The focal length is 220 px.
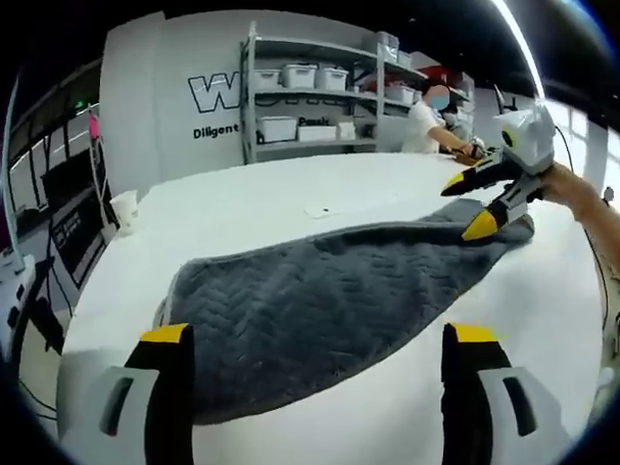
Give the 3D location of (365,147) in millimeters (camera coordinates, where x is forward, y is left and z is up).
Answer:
(2976, -812, 1260)

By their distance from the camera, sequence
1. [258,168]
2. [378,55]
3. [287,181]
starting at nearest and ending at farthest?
[287,181], [258,168], [378,55]

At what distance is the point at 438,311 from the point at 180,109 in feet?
8.65

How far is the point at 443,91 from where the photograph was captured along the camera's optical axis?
3.732ft

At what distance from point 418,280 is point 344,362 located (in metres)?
0.13

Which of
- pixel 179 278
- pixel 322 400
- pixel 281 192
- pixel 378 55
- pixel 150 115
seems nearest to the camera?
pixel 322 400

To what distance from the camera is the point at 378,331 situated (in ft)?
0.56

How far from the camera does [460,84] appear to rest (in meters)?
3.34

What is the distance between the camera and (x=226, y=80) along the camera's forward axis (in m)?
1.87

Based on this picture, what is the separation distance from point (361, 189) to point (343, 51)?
229.4cm

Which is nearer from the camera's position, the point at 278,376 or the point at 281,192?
the point at 278,376

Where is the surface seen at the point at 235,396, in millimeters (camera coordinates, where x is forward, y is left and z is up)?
(119, 56, -120)

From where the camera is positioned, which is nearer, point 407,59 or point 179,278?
point 179,278

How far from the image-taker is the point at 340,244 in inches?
10.73

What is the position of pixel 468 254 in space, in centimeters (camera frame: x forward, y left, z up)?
(26.0, -23.6, -3.4)

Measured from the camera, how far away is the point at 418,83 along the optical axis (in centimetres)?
265.5

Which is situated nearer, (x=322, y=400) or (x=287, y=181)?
(x=322, y=400)

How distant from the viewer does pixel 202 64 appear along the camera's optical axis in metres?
1.64

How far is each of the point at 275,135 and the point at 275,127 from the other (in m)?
0.09

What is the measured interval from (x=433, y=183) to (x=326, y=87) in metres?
1.81

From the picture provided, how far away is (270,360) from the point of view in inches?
5.86

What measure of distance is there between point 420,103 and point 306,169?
1234 mm

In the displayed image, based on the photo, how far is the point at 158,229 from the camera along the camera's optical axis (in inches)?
14.86
